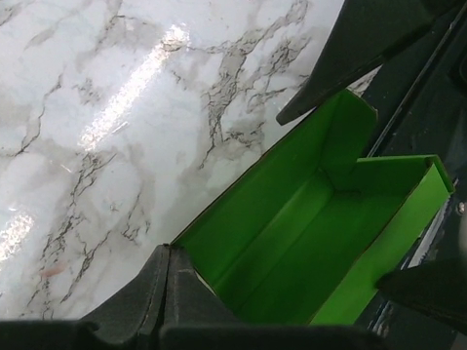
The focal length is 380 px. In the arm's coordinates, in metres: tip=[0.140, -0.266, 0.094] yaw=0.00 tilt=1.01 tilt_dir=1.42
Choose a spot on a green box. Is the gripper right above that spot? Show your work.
Green box: at (293, 247)
Going straight down, the gripper lands at: (146, 251)
Gap right in the picture ≈ 0.090 m
Gap up in the picture ≈ 0.002 m
Picture right, in the arm's axes = (cos(yaw), sin(yaw)) = (cos(0.00), sin(0.00)) = (1.000, 0.000)
Picture up, in the arm's axes = (-sin(yaw), cos(yaw)) = (0.000, 1.000)
Move = gap right · picture right + gap up · picture up = 0.090 · (1.000, 0.000) + 0.002 · (0.000, 1.000) = (0.090, 0.002) m
New position = tip + move = (0.140, -0.266) + (0.090, 0.002) = (0.230, -0.264) m
Length of the move = √(0.090² + 0.002²) = 0.090 m
Lined up (within 0.02 m)? 0.090 ≥ 0.02, so no
